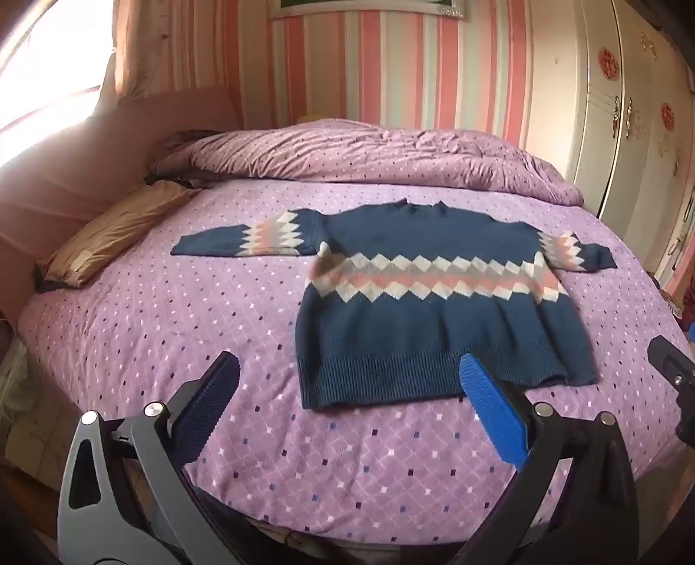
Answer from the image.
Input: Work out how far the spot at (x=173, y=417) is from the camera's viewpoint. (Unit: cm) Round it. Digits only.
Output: 6
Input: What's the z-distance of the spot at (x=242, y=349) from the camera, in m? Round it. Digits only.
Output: 0.37
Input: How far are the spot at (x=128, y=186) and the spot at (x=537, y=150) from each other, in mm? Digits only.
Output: 2412
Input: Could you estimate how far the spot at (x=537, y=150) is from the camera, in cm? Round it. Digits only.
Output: 133
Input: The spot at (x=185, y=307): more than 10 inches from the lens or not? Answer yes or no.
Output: Yes
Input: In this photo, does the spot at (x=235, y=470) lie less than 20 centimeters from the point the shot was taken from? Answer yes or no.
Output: No
